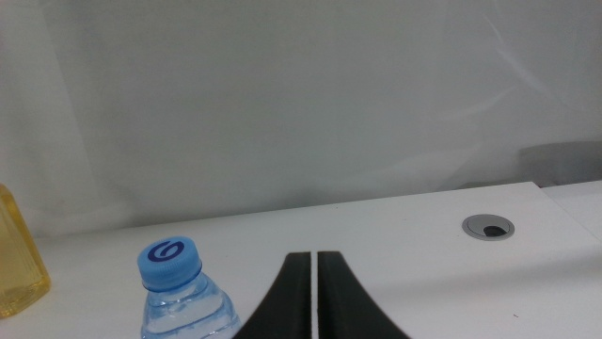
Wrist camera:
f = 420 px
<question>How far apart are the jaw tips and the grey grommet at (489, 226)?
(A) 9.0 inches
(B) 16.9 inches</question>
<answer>B</answer>
